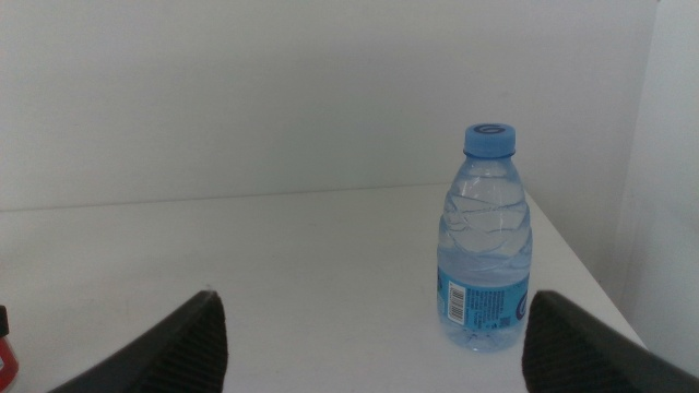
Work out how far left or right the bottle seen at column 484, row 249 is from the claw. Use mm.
Right by 84 mm

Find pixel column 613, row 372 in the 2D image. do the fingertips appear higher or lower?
Higher

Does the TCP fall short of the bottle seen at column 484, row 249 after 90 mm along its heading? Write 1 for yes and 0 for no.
1

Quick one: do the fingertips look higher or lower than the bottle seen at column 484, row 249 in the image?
Lower

